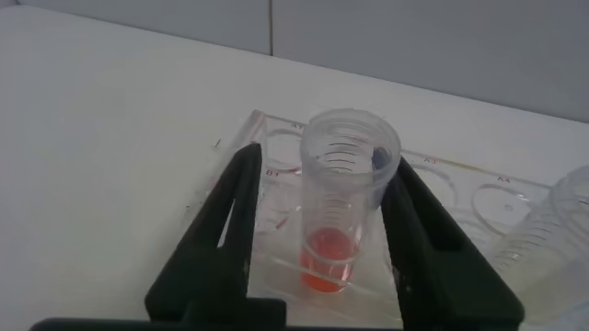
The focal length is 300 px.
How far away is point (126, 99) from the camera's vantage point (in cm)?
29.8

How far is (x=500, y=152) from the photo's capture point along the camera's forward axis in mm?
259

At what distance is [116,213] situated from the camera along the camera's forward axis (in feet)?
0.697

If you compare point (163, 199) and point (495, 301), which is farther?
point (163, 199)

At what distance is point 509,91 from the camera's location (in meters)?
0.298

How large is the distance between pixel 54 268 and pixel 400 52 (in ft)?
1.118

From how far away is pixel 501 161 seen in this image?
25.3 centimetres

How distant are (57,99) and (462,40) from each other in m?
0.399

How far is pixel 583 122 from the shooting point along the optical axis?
295 millimetres

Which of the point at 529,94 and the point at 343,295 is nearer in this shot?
the point at 343,295

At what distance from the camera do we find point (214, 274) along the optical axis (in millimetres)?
79

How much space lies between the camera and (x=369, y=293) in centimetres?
17.6

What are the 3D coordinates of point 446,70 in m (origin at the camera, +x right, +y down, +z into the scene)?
(0.158, -0.101, 0.304)

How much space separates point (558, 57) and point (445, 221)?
0.279m

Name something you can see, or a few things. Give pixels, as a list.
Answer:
- clear rack (479, 184)

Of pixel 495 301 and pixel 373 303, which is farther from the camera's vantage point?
pixel 373 303

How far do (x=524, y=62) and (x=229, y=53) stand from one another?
306mm

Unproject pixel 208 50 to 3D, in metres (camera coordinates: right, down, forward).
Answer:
(-0.102, -0.145, 0.363)
